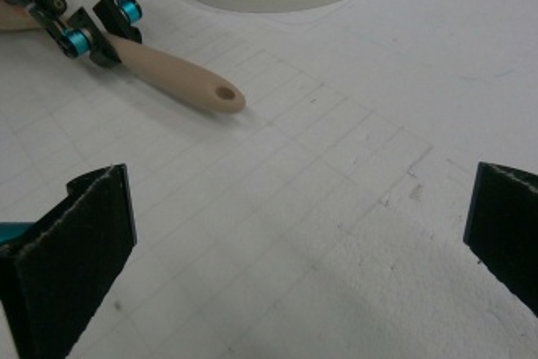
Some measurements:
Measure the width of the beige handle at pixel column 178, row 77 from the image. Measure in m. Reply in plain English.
The width across the beige handle at pixel column 178, row 77 works out to 0.021 m.

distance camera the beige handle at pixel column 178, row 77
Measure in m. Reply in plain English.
Along the camera's viewing axis, the beige handle at pixel column 178, row 77 is 0.213 m out.

